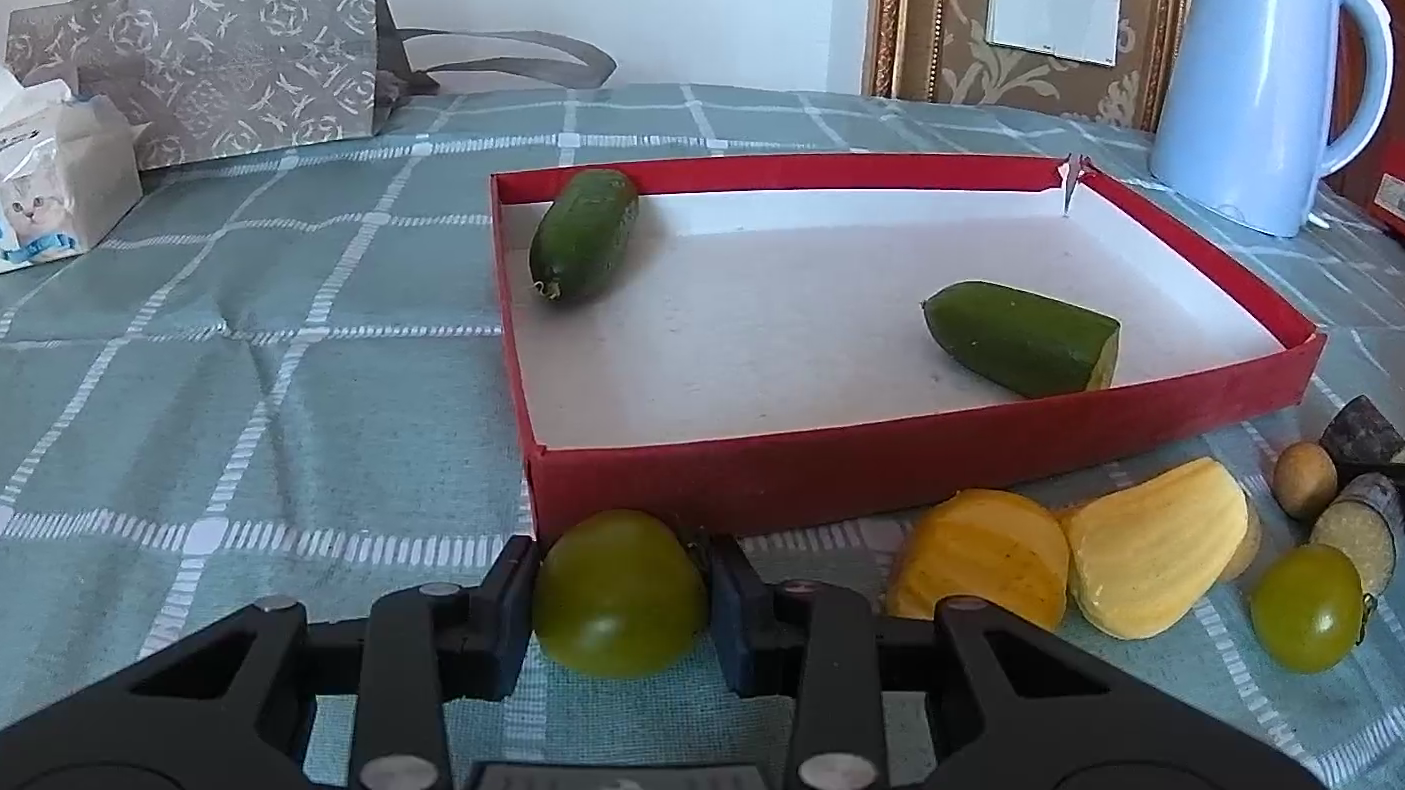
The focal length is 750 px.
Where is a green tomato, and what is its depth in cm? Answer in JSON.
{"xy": [619, 591], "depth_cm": 12.9}
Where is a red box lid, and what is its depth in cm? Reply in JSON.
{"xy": [909, 456], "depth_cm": 16.9}
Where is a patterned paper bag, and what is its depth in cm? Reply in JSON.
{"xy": [219, 61], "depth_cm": 40.7}
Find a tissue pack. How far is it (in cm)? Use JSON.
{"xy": [14, 196], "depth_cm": 29.8}
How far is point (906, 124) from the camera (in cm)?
51.8
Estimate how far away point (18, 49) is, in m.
0.360
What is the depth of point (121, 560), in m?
0.166
